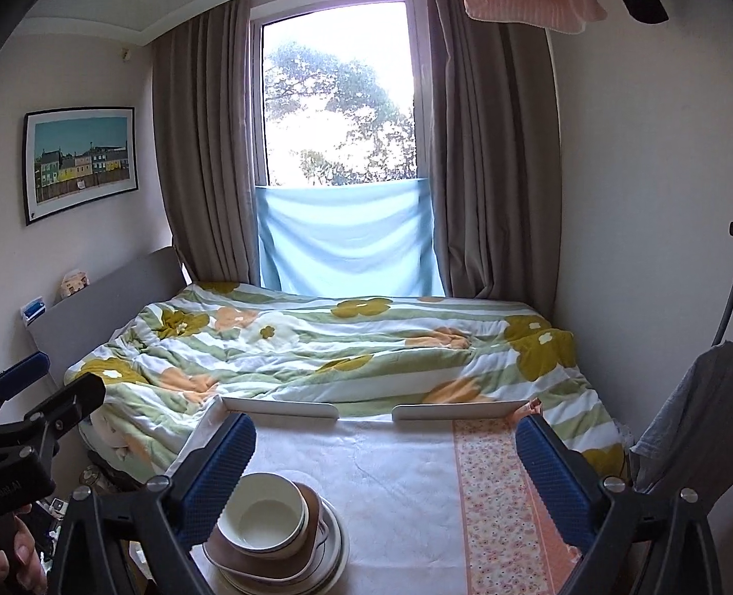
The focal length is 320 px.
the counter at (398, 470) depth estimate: 446 mm
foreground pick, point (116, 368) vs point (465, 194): point (116, 368)
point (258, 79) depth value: 1562 mm
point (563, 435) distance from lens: 626 mm
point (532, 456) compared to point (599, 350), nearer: point (532, 456)
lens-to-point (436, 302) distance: 1467 mm
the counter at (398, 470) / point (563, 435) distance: 490 mm
